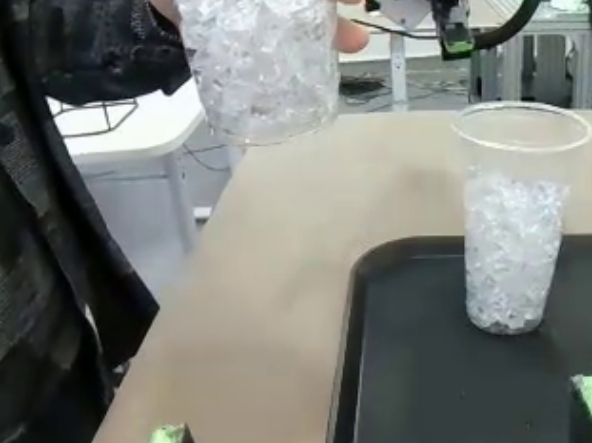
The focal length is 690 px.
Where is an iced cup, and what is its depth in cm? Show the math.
Pixel: (507, 250)
Edges: (522, 103), (522, 331)
Apparent size = 331 - 103 = 228 px
True size ≈ 15.8 cm
Depth = focal length × true size / apparent size = 690 × 15.8 / 228 = 47.8 cm
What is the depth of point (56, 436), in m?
0.50
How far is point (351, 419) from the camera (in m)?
0.41
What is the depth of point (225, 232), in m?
0.64
